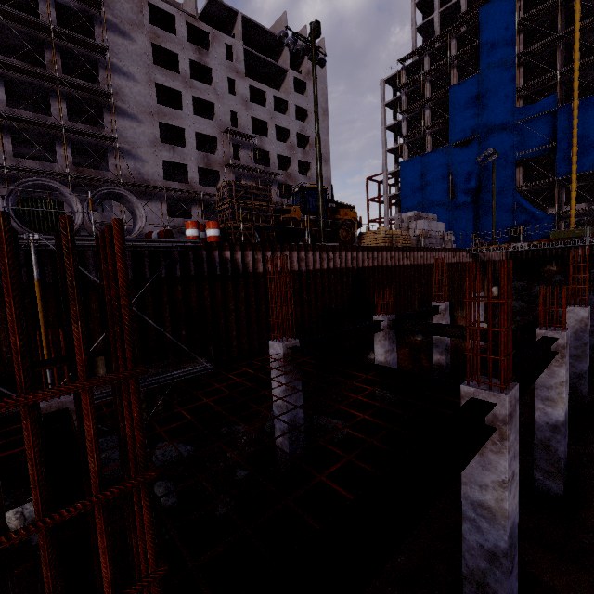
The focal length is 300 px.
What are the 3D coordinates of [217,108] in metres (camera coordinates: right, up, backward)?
(-9.74, 23.17, -36.44)

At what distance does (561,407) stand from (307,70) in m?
54.6

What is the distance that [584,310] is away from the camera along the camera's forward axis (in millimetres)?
10711

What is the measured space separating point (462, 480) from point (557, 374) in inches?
199

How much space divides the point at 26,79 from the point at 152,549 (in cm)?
3809

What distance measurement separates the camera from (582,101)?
33.0 m

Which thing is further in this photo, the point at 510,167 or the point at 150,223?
the point at 510,167

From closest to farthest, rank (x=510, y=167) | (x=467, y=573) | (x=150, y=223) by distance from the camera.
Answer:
1. (x=467, y=573)
2. (x=150, y=223)
3. (x=510, y=167)

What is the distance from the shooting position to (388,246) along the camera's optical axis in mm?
19094

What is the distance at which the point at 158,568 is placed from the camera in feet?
3.80

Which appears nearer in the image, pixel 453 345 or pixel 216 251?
pixel 216 251

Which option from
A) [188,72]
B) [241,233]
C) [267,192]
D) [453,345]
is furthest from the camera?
[188,72]

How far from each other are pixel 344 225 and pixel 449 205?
108 feet

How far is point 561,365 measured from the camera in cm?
749

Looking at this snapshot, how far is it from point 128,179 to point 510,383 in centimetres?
3551

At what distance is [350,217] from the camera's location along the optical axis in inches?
784

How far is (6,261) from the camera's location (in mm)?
866

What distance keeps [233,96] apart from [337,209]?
28.3 meters

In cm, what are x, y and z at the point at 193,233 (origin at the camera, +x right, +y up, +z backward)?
(-407, 250, -1168)

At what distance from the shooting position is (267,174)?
40781 millimetres

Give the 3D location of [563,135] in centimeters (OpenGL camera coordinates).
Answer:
(3091, 1865, -3441)

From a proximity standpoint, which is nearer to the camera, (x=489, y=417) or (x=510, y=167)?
(x=489, y=417)

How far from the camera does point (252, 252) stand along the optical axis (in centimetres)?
1255
